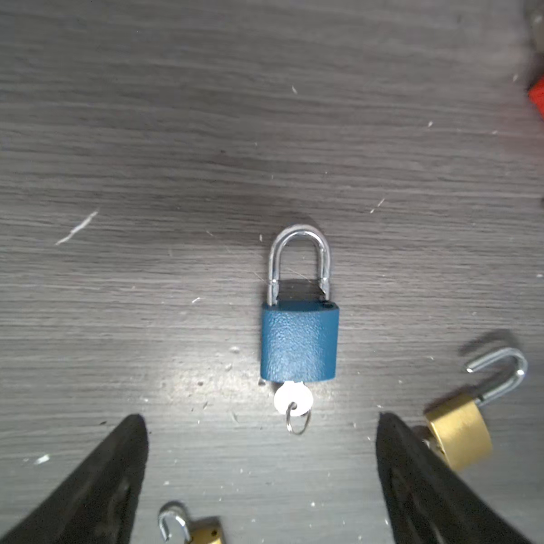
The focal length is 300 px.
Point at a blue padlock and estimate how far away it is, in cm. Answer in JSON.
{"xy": [299, 323], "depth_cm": 14.1}
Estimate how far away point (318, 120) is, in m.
0.139
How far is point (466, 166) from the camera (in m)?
0.150
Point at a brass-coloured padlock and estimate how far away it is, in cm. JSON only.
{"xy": [456, 424], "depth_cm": 16.7}
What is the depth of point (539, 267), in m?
0.164
